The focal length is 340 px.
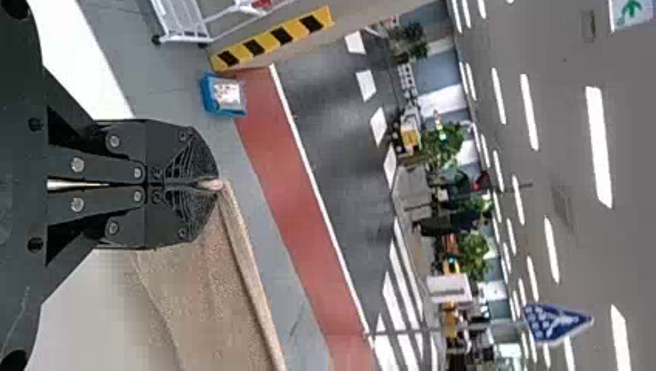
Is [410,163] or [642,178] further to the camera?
[410,163]

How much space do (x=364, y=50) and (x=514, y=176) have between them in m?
4.763

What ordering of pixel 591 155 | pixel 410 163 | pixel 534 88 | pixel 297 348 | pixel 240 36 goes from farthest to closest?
pixel 410 163 > pixel 534 88 > pixel 591 155 > pixel 297 348 > pixel 240 36

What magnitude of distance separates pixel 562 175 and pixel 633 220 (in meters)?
1.769

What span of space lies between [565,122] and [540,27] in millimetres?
1281

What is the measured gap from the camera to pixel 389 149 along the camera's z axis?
7.955 meters

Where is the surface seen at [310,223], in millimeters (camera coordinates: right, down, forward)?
(-155, 339, 2905)

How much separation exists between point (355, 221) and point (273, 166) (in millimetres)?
1884

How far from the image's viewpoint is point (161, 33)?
1.711 m

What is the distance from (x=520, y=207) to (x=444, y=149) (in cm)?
229.6

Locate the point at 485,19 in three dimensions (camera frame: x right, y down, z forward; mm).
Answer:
(3411, -3593, 7229)

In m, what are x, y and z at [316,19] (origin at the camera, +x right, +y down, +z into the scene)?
(-0.064, -0.902, 1.824)

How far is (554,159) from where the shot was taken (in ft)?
16.271

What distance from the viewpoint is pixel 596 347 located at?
4.934 meters

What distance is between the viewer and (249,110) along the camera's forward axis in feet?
7.836

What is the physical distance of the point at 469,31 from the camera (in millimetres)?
9467

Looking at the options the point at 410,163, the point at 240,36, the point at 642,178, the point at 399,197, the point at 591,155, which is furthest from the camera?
the point at 410,163

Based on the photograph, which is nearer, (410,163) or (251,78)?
(251,78)

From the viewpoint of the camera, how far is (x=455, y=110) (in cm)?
1356.6

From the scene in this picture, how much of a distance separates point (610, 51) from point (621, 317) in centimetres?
303.2

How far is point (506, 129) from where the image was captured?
7.694m

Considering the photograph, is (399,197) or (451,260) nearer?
(399,197)

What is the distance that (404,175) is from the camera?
8677 mm
